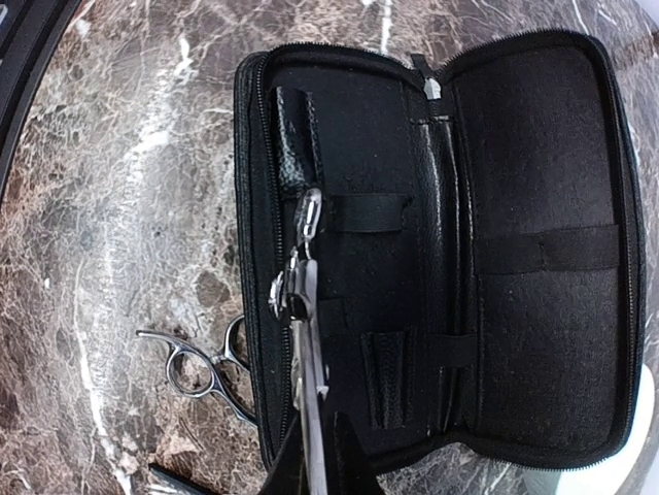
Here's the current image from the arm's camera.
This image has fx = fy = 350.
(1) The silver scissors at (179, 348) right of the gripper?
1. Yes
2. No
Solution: 2.
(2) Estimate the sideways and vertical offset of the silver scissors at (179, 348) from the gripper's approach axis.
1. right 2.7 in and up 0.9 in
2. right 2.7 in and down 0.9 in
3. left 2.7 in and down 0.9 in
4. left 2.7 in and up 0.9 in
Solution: 3.
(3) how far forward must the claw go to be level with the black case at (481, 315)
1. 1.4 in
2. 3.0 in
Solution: 2.
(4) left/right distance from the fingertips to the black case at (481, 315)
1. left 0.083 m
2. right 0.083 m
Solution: 2.
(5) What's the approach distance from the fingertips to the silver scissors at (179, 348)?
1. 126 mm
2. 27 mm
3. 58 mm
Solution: 3.
